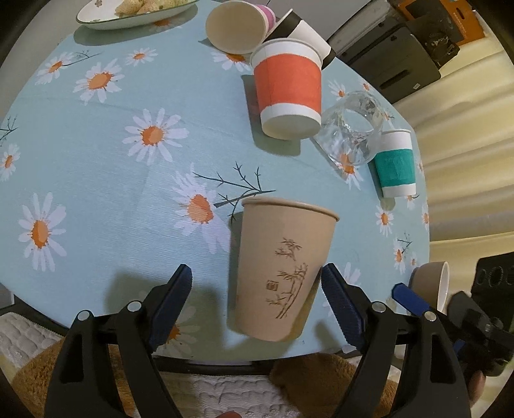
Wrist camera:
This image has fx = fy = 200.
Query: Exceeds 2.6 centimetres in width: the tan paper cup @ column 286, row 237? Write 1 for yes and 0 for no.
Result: 1
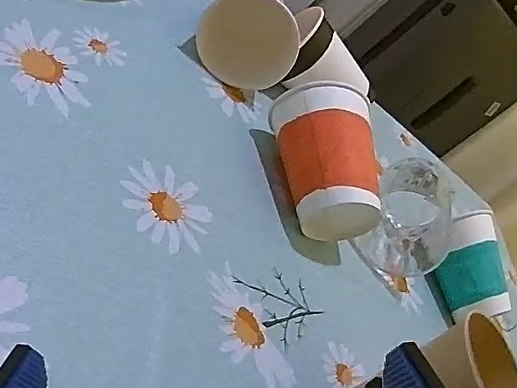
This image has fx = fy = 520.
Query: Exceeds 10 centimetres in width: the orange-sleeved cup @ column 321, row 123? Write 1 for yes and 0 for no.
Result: 0
